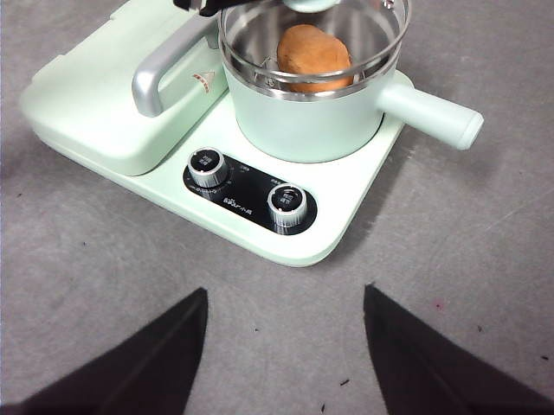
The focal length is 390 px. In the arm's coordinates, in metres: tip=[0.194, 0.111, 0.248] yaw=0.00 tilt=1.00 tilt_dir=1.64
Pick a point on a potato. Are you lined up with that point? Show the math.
Potato: at (312, 53)
Spot straight below the gripper: (314, 414)
Error right in the picture ≈ 0.015 m
Error up in the picture ≈ 0.250 m
Picture right, in the arm's axes = (cos(yaw), sin(yaw)) = (cos(0.00), sin(0.00)) = (1.000, 0.000)
Picture up, in the arm's axes = (-sin(yaw), cos(yaw)) = (0.000, 1.000)
Move = error right × picture right + error up × picture up = 0.015 × (1.000, 0.000) + 0.250 × (0.000, 1.000) = (0.015, 0.250) m
Goal = tip + move = (0.194, 0.111) + (0.015, 0.250) = (0.209, 0.361) m
Length of the move = √(0.015² + 0.250²) = 0.250 m
Lined up (within 0.02 m)? 0.250 ≥ 0.02, so no
